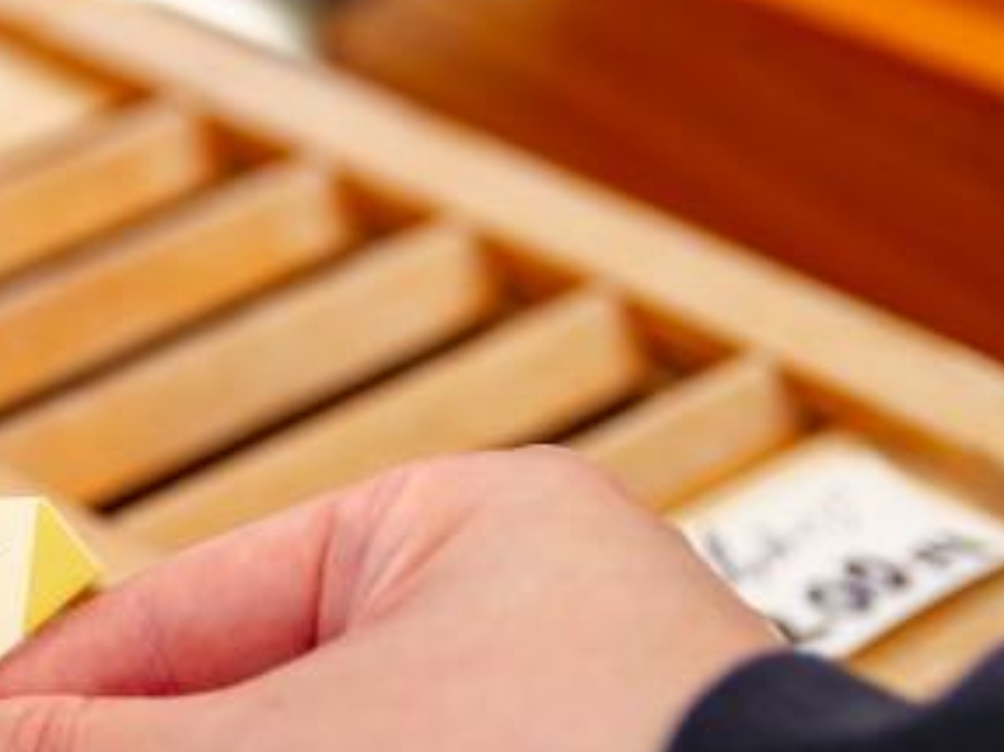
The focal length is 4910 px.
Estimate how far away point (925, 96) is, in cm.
93.7
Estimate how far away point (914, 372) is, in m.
0.835
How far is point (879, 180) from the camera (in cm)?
95.6
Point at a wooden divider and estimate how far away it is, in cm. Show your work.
Position in the image: (250, 365)
Endpoints: (19, 470), (488, 260)
Size in the image = √((488 − 19)² + (470 − 260)²) = 514 px
Real size ≈ 9.0 cm
Depth = focal length × real size ÷ size in the image = 4910 × 9.0 ÷ 514 = 86.0 cm
